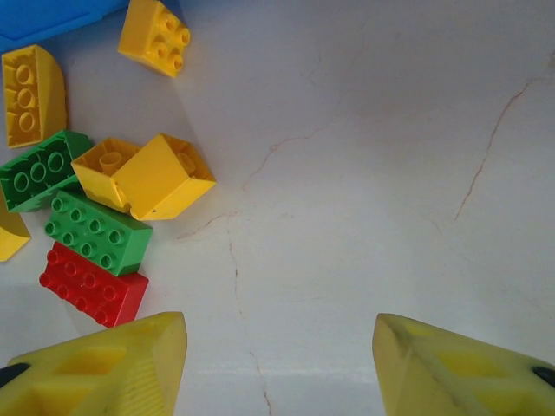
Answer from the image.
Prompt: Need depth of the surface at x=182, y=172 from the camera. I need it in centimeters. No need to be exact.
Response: Approximately 18 centimeters.

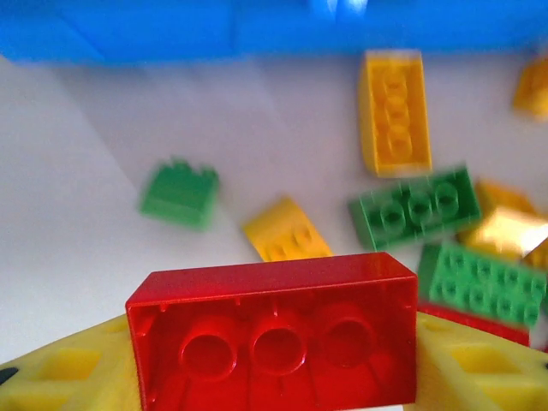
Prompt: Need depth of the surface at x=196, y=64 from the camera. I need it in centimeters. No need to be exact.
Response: Approximately 20 centimeters.

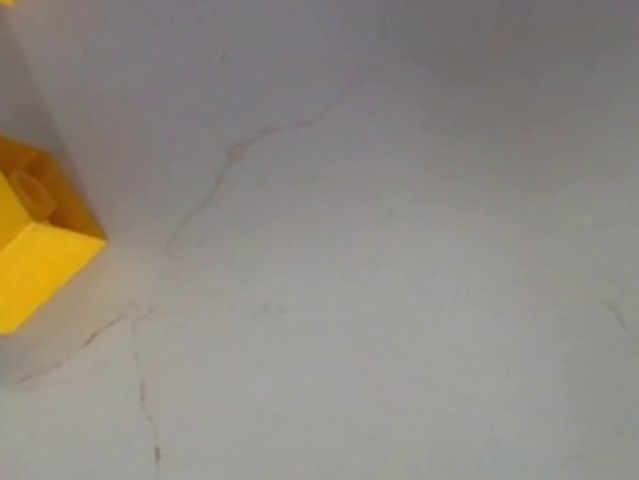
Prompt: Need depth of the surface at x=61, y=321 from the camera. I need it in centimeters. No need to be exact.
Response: Approximately 23 centimeters.

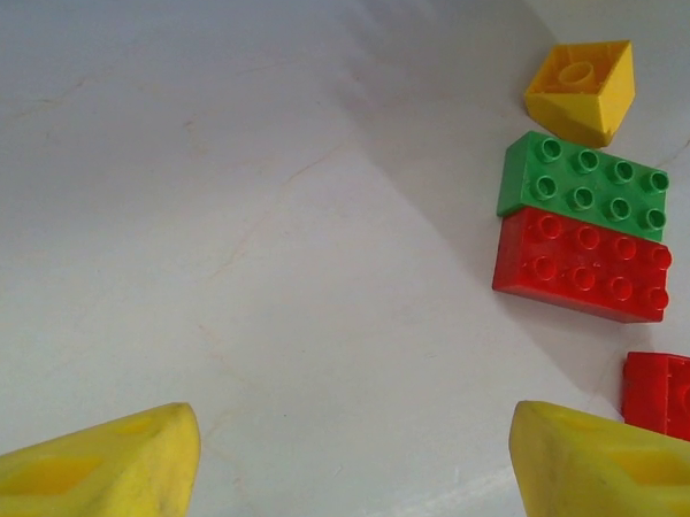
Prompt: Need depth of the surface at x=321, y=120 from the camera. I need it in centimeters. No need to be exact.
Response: Approximately 19 centimeters.

